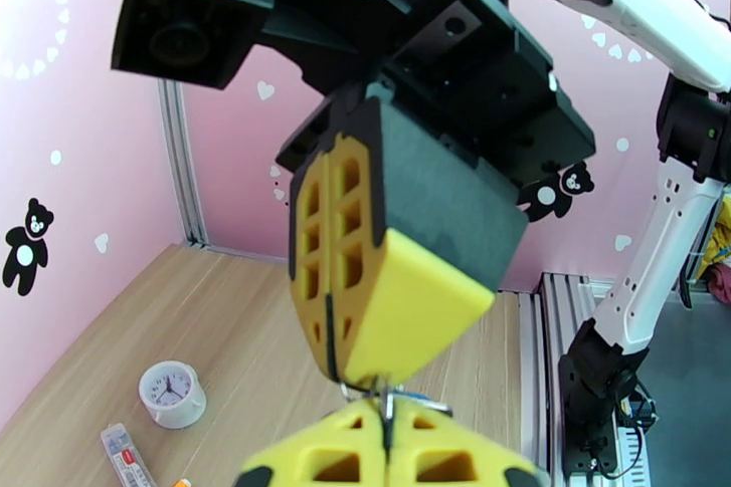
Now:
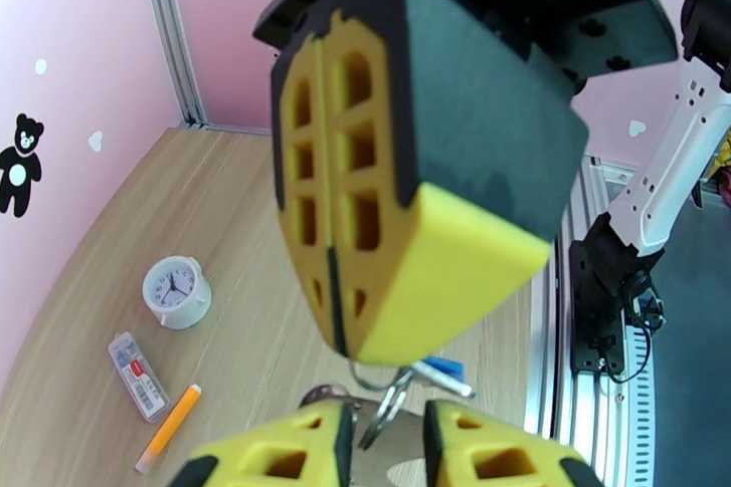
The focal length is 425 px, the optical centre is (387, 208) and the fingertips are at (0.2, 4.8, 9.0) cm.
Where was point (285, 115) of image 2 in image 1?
[300, 210]
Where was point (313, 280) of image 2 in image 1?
[314, 324]
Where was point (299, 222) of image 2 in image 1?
[305, 284]
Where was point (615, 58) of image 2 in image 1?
[549, 162]
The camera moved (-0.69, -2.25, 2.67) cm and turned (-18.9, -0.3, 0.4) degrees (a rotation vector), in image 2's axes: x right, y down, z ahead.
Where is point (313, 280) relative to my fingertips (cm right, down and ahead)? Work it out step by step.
Match in image 1: (314, 324)
Lens distortion: small
Corrected for the turn = (314, 324) rotated by (18.9, 0.3, -0.4) degrees = (319, 181)
Disparity in y = 181 − 280 = -99 px
Pixels from centre = 181 − 208 = -27 px
Depth = (focal length × move down − pixels from centre × move ahead) ÷ disparity = (425 × (-2.25) − (-27) × 2.67) ÷ (-99) = (-956.25 − (-72.09)) ÷ (-99) = -884.16 ÷ (-99) = 8.9 cm
Right of the camera = (x − centre x) × depth ÷ focal length = (313 − 387) × 8.9 ÷ 425 = -1.5 cm
Down from the camera = (y − centre y) × depth ÷ focal length = (280 − 208) × 8.9 ÷ 425 = 1.5 cm
From the fingertips = (right, down, depth) − fingertips = (-1.5, 1.5, 8.9) − (0.2, 4.8, 9.0) = (-1.7, -3.3, -0.1) cm
Between the fingers? no
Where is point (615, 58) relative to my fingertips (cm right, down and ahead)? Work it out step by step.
Match in image 1: (549, 162)
Lens distortion: too large to triangulate
Estimated depth ≈ 8.2 cm
Right of the camera ≈ 5.3 cm
Down from the camera ≈ -3.5 cm
From the fingertips = (right, down, depth) − fingertips = (5.3, -3.5, 8.2) − (0.2, 4.8, 9.0) = (5.1, -8.3, -0.8) cm
Between the fingers? no
